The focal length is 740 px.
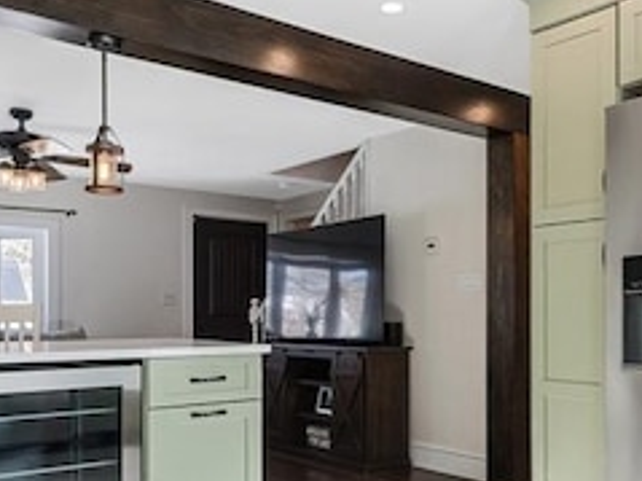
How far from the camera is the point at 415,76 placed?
3.95 meters

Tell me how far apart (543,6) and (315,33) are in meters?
1.06

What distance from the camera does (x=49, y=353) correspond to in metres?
2.52

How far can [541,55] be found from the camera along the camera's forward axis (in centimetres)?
304

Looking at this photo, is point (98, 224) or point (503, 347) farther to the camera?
point (98, 224)

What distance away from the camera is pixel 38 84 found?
4.52m

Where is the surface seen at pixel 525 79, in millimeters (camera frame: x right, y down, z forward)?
(1160, -887, 4232)

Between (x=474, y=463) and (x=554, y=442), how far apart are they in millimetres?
1996

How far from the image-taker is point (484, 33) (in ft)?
11.7

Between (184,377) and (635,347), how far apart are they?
1623mm

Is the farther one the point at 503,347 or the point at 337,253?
the point at 337,253

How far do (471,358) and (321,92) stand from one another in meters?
2.17

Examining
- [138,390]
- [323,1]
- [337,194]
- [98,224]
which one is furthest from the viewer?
[98,224]

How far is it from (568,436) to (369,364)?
2423 millimetres

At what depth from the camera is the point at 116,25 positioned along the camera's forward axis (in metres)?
2.99

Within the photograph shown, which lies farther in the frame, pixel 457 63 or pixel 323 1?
pixel 457 63

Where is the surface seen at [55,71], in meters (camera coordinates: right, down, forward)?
(-1.44, -0.90, 4.27)

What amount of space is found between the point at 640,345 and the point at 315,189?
558cm

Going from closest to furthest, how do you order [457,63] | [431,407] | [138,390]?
1. [138,390]
2. [457,63]
3. [431,407]

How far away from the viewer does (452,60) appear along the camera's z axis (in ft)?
12.9

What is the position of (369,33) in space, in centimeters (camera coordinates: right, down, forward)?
(24, -95, 359)

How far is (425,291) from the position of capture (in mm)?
5284

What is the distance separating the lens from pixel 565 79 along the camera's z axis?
294cm
